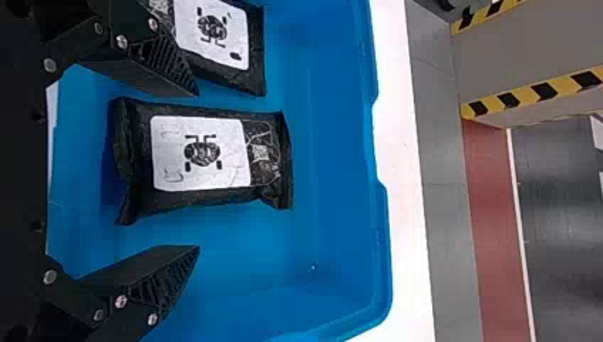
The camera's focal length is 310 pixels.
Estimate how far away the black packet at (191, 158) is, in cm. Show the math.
Physical size ~ 12.6 cm
Edge pixels: (117, 162), (290, 153)
Size in the image = sqrt((290 - 117)**2 + (162 - 153)**2) = 173 px
Distance from the camera = focal length * physical size / size in the image = 310 * 12.6 / 173 = 22.6 cm
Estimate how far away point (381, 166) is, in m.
0.402
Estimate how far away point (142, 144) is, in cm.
20.4
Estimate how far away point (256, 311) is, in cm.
23.8
